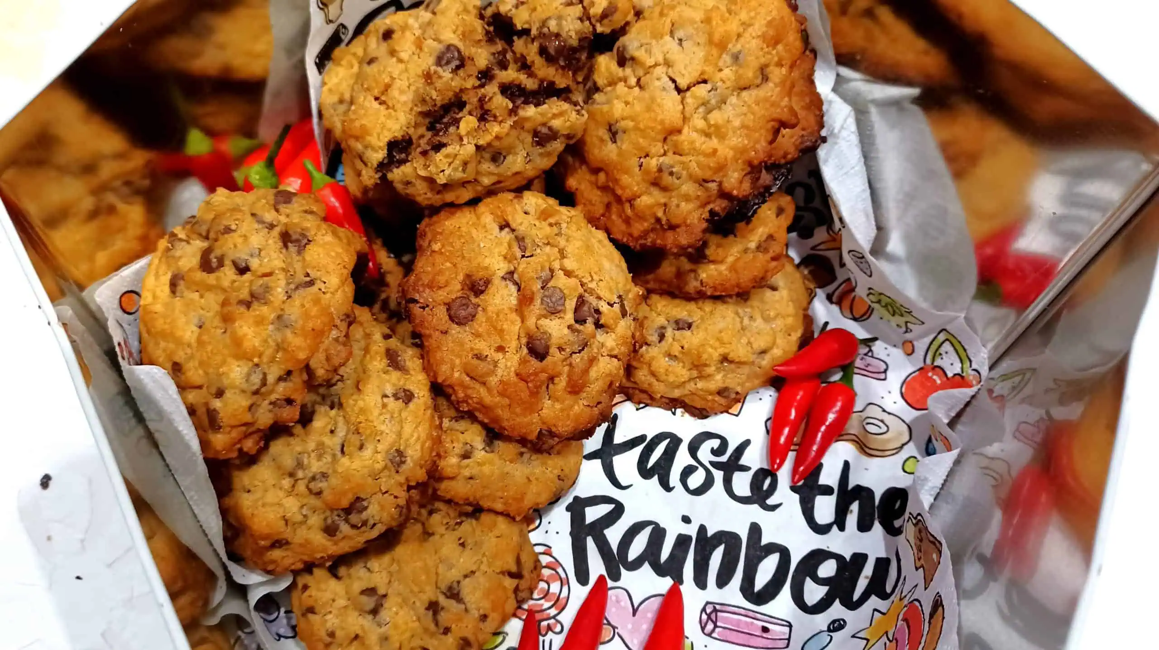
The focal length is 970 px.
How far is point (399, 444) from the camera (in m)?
0.201
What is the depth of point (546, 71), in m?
0.204
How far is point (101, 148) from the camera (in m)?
0.193
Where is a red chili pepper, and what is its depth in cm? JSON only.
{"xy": [824, 423], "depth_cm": 24.7}
